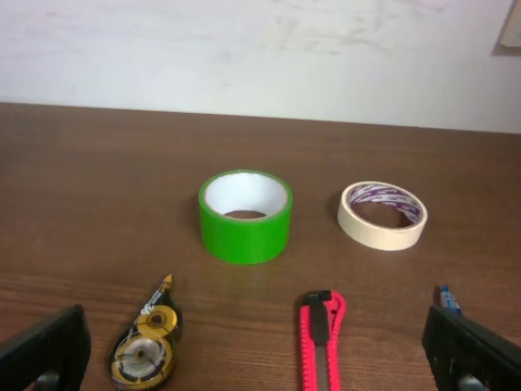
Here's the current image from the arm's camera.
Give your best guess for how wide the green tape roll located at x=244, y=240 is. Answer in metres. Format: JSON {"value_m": 0.08}
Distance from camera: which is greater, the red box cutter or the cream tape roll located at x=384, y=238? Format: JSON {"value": "cream tape roll"}
